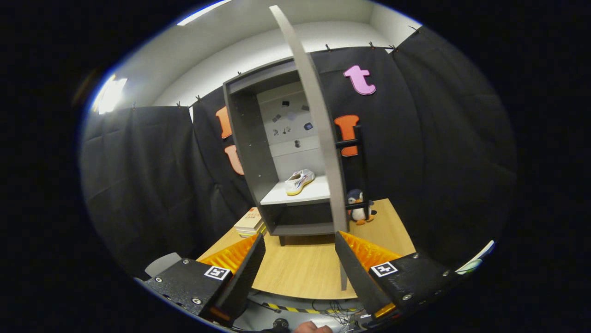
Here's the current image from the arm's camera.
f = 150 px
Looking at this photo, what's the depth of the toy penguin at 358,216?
74.4 cm

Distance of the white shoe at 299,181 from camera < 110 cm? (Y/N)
Y

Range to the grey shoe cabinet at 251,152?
64.4 cm

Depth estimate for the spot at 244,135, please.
60.0 cm

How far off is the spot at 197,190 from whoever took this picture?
107.8 cm

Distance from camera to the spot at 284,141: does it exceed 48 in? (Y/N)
N

